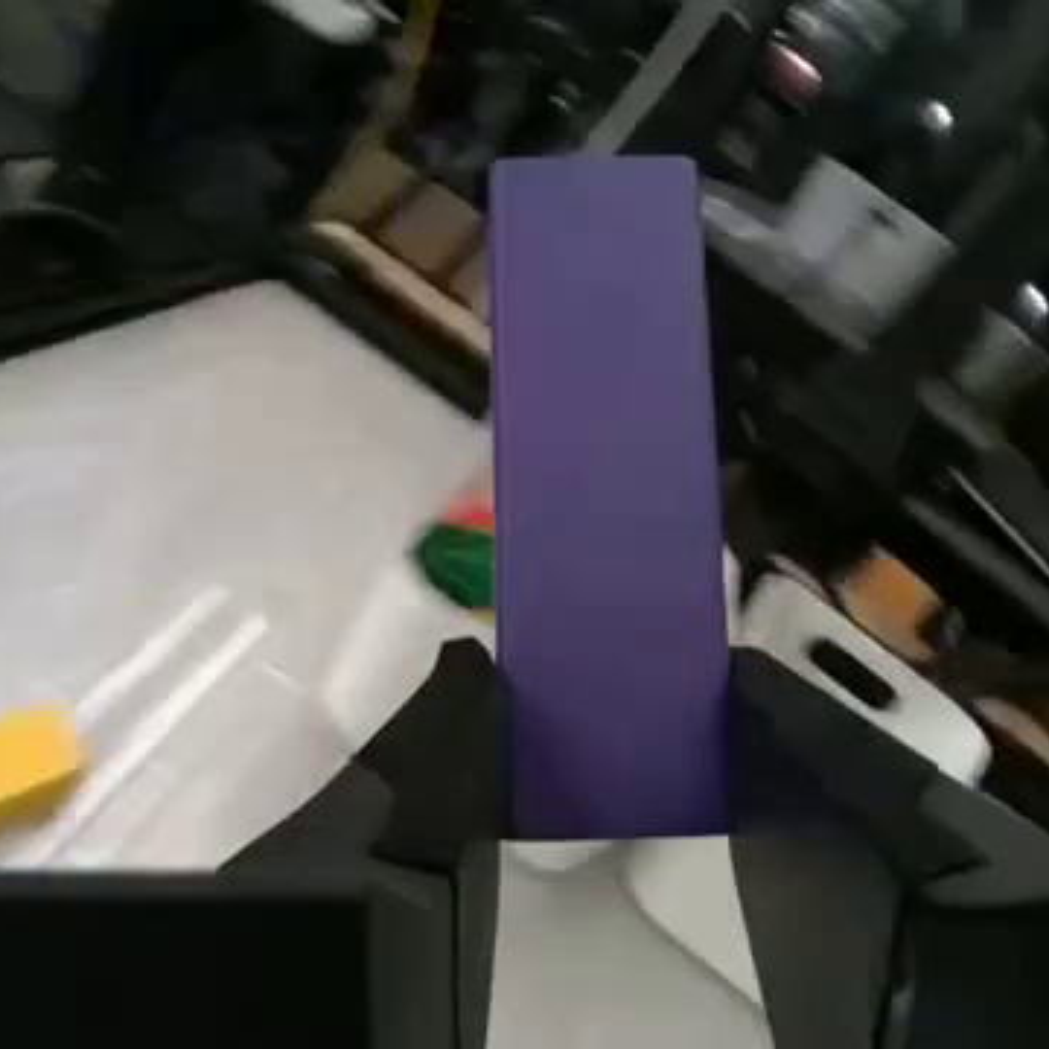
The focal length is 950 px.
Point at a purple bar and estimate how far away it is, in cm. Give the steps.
Location: (607, 496)
Edge pixels: (588, 159), (622, 837)
Apparent size = sqrt((622 - 588)^2 + (837 - 159)^2) = 679 px
Actual size ≈ 7.2 cm
Depth = focal length * actual size / apparent size = 950 * 7.2 / 679 = 10.1 cm
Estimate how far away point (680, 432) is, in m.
0.099
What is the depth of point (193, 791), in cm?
30.4
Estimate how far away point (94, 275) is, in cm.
48.0
